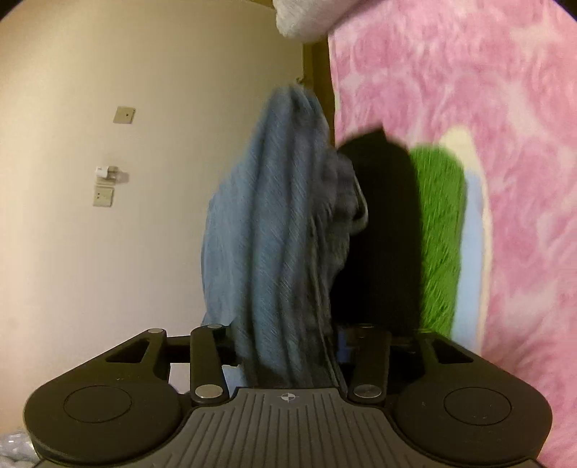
does the camera sit more than 7 inches from the blanket @ (469, 90)
Yes.
Let me know whether the surface at (466, 208) is farther from the camera than 3.7 inches.
Yes.
Which of these two is further from the camera: the surface at (152, 312), the surface at (388, 446)?
surface at (152, 312)
How far do you reckon the blanket @ (469, 90) is from the surface at (466, 208) (inches)? Round it. Digits only.
6
